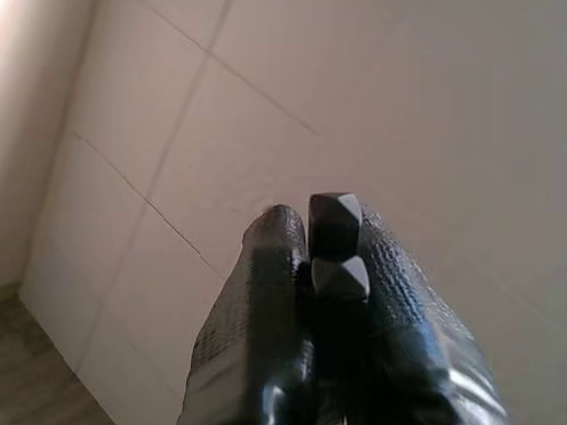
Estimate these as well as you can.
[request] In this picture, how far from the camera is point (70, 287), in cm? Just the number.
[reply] 84.0
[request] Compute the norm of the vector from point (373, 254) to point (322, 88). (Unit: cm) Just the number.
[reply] 42.1
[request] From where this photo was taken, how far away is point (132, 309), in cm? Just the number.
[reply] 76.0
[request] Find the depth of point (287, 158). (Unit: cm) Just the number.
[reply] 51.6
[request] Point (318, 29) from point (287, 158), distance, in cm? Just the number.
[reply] 14.1
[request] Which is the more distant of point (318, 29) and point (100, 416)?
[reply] point (100, 416)
